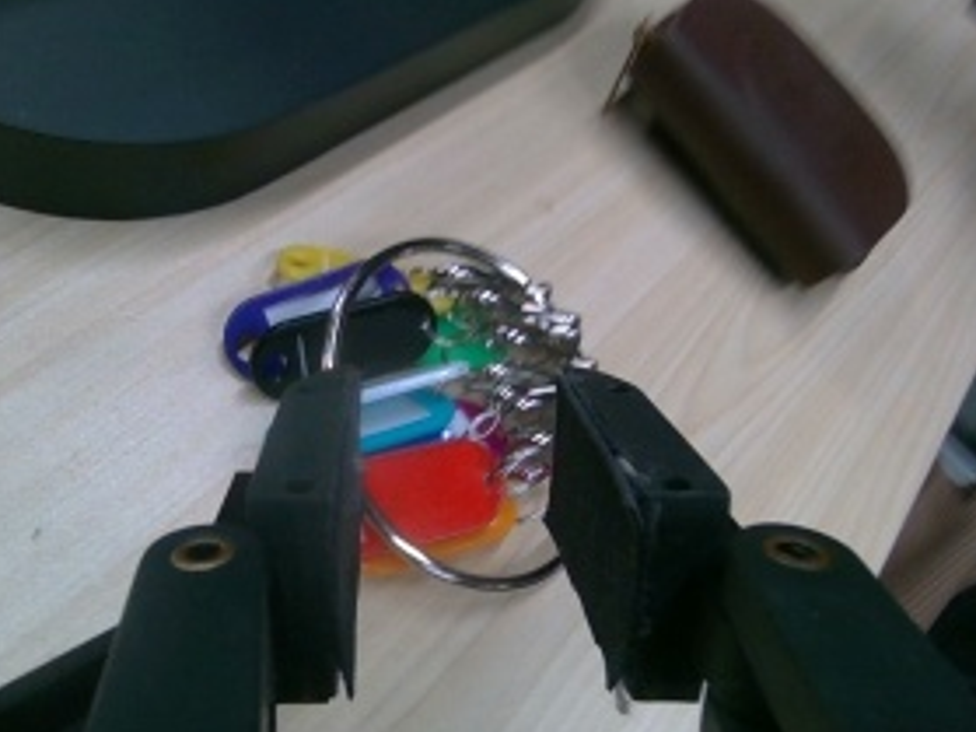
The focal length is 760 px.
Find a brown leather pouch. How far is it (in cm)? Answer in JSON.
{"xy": [774, 131], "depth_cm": 24.1}
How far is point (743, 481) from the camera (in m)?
0.22
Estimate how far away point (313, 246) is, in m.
0.20
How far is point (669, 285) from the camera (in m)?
0.25
